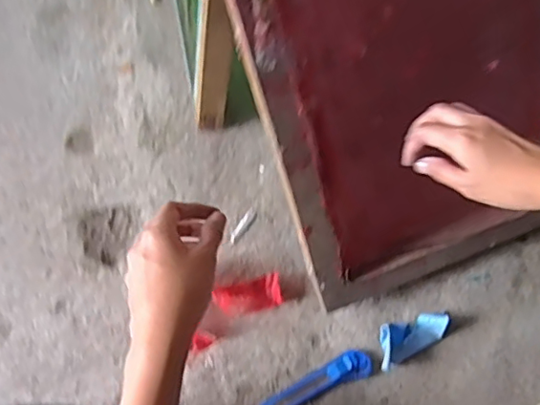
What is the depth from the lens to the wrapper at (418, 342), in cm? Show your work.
Edge pixels: (380, 345), (451, 324)
True size across the line of sight ≈ 8.3 cm
Size in the image = √((451 - 380)² + (345 - 324)²) = 74 px
Focal length ≈ 570 px
Depth = focal length × true size / size in the image = 570 × 8.3 / 74 = 63.9 cm
